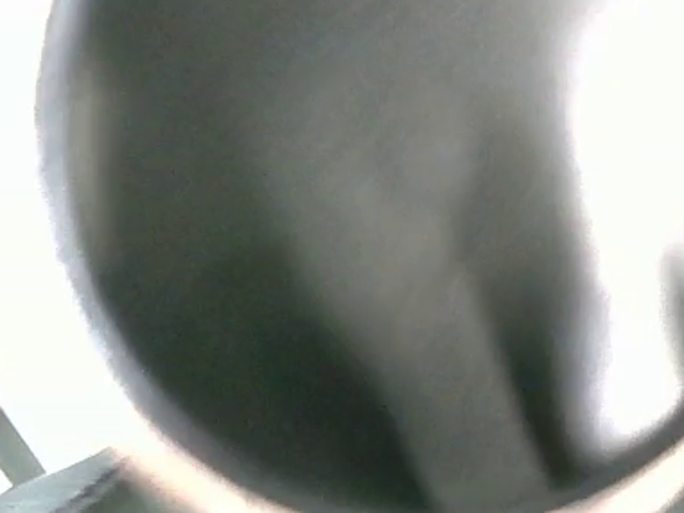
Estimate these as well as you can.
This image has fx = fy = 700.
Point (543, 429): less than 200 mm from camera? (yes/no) Yes.
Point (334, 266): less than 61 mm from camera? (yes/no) No.
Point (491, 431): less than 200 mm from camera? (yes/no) Yes.
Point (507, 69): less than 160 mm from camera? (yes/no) Yes.
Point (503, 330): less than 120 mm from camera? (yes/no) Yes.
